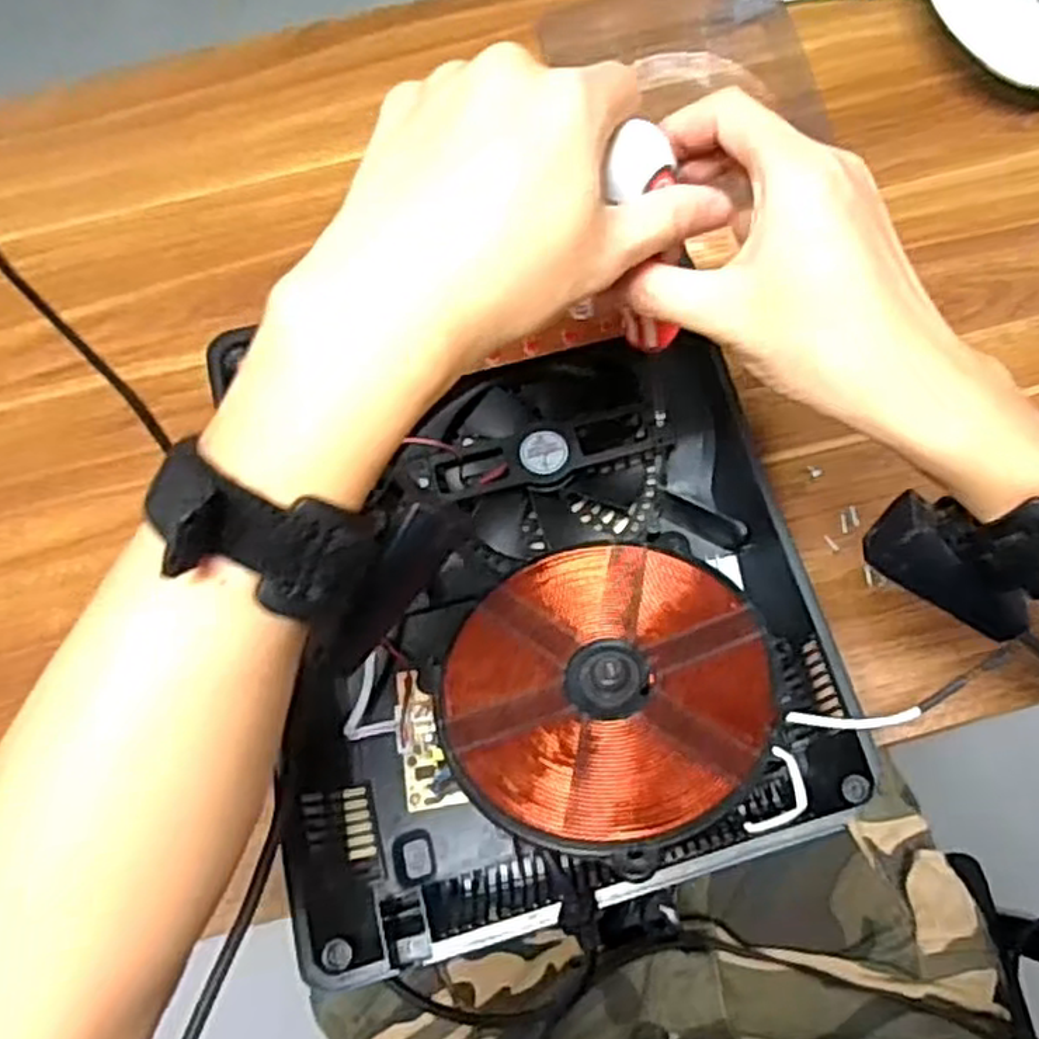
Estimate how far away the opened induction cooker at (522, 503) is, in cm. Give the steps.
Edges: (283, 869), (851, 683)
Actual size ≈ 30.1 cm
Apparent size = √((851 - 283)² + (869 - 683)²) = 598 px
Focal length ≈ 900 px
Depth = focal length · actual size / apparent size = 900 · 30.1 / 598 = 45.3 cm
